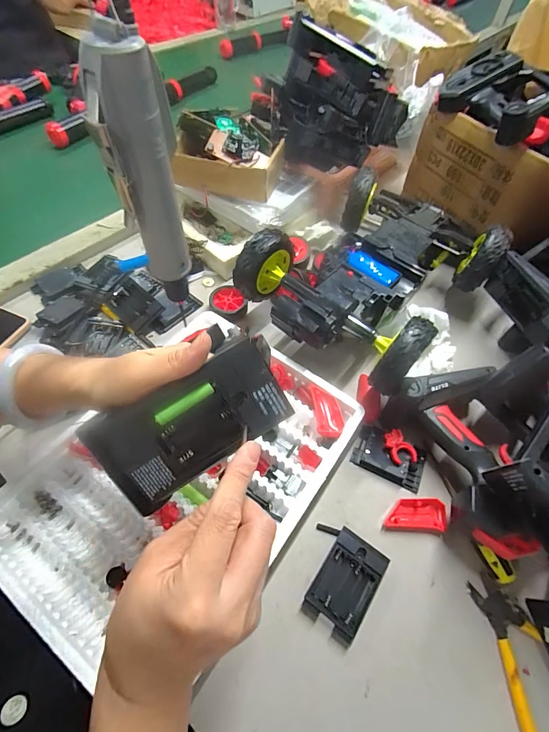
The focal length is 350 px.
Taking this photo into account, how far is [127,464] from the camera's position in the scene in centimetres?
23.2

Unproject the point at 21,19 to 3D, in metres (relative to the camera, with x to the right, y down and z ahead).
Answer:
(-0.750, -1.026, 1.029)

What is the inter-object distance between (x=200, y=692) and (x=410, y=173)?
0.80 meters

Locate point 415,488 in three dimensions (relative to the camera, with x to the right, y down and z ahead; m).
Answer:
(0.162, 0.141, 0.401)

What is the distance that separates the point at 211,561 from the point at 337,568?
0.23m

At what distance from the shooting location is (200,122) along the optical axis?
549 mm

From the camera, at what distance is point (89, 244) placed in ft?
1.90

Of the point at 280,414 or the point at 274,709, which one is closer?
the point at 280,414

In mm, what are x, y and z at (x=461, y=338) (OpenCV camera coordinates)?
(289, -43, 539)

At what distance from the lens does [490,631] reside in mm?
328

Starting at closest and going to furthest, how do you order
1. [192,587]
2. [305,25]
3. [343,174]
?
[192,587] → [305,25] → [343,174]

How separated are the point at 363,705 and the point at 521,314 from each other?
48.4 centimetres

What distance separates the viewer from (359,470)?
0.41 m

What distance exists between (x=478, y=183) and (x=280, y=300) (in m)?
0.39

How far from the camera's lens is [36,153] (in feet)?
2.40

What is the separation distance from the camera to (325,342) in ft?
1.37

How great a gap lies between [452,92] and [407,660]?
72.6cm

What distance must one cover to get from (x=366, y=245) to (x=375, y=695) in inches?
19.90

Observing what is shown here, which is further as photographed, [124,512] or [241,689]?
[124,512]

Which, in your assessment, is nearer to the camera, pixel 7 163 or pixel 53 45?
pixel 7 163

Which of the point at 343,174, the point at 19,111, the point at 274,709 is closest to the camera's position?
the point at 274,709

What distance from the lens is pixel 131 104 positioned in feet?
0.65

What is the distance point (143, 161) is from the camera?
0.721 ft
